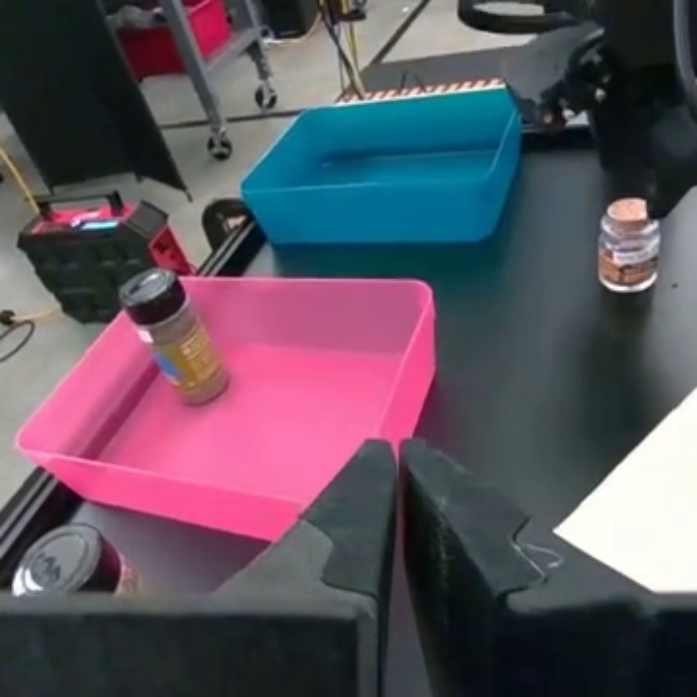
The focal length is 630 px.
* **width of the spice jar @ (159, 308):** 40mm
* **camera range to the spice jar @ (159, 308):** 439mm
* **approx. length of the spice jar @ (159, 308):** 109mm
